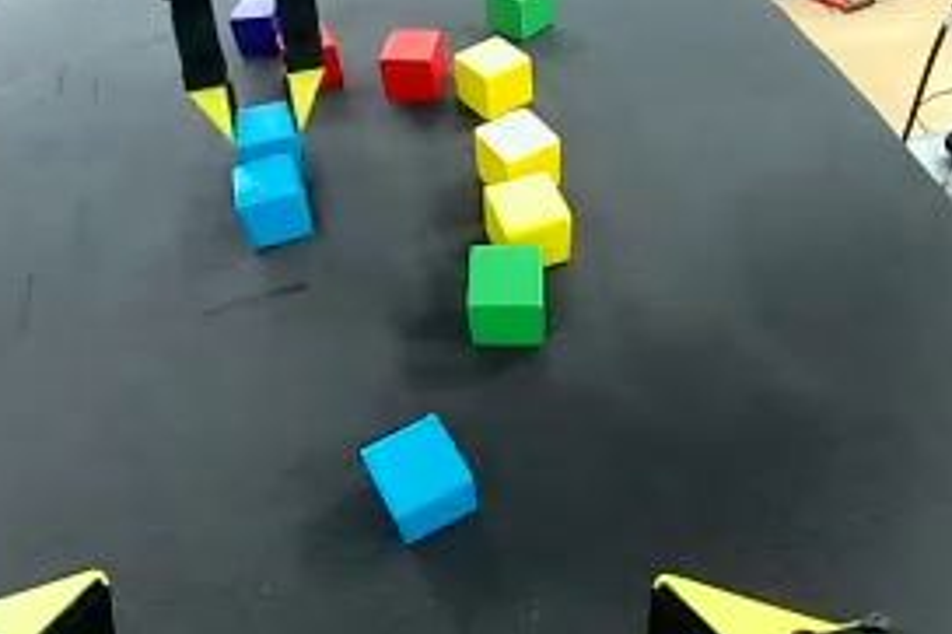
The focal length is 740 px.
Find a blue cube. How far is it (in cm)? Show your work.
Pixel: (418, 467)
Opposite edges: (400, 433), (447, 527)
Size in the image = sqrt((447 - 400)^2 + (527 - 433)^2) = 105 px
True size: about 3.7 cm
Depth = focal length * true size / size in the image = 740 * 3.7 / 105 = 26.1 cm
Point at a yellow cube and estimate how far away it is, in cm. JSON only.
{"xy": [526, 211], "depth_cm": 30.6}
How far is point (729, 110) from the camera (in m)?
0.367
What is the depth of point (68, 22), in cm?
55.8
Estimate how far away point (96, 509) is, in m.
0.292
